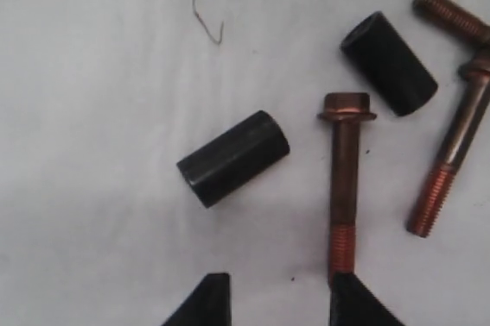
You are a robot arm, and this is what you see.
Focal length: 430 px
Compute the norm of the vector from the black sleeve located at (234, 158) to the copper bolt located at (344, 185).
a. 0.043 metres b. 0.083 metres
a

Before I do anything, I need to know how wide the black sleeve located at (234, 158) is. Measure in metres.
0.017 metres

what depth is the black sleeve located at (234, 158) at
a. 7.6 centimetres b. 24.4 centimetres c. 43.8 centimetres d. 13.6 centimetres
d

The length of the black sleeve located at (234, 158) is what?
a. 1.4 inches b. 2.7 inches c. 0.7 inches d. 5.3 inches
a

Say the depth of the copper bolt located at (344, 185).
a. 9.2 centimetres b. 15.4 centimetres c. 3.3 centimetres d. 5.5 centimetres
b

